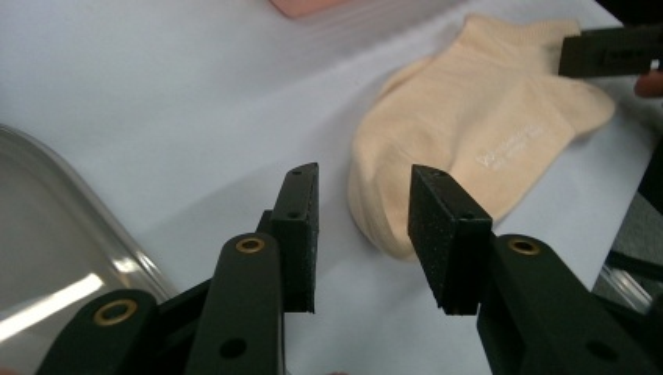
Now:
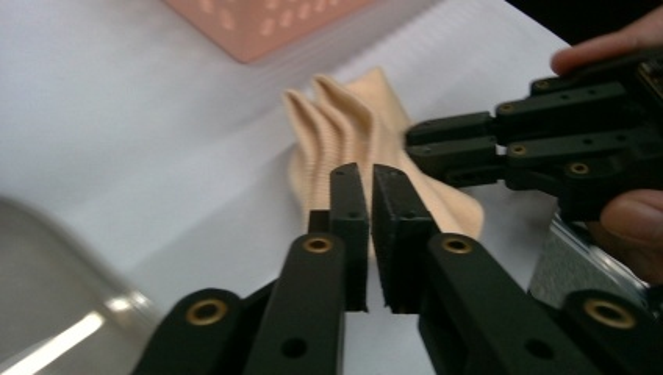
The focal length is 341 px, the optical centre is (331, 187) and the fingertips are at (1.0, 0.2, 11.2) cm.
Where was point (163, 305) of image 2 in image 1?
[174, 273]
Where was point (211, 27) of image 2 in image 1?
out of view
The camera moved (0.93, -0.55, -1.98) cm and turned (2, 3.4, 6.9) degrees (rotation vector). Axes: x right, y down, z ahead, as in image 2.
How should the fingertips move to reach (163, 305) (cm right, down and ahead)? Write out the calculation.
Same point in image 1: (174, 273)
Lens distortion: small
With the camera's turn undone = (174, 273) rotated by (-2, -3.4, -6.9) degrees = (160, 309)
Disparity in y = 309 - 305 = 4 px, too small to triangulate
Estimated depth ≈ 11.7 cm
Right of the camera = (x - centre x) × depth / focal length = (163 - 331) × 11.7 / 341 = -5.8 cm
Down from the camera = (y - centre y) × depth / focal length = (305 - 187) × 11.7 / 341 = 4.0 cm
From the fingertips = (right, down, depth) - fingertips = (-5.8, 4.0, 11.7) - (1.0, 0.2, 11.2) = (-6.8, 3.8, 0.5) cm
Between the fingers? no
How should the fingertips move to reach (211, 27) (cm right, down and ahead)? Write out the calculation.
Same point in image 1: out of view, so can't triangulate
Estimated depth ≈ 18.6 cm
Right of the camera = (x - centre x) × depth / focal length = (211 - 331) × 18.6 / 341 = -6.5 cm
Down from the camera = (y - centre y) × depth / focal length = (27 - 187) × 18.6 / 341 = -8.7 cm
From the fingertips = (right, down, depth) - fingertips = (-6.5, -8.7, 18.6) - (1.0, 0.2, 11.2) = (-7.5, -8.9, 7.4) cm
Between the fingers? no
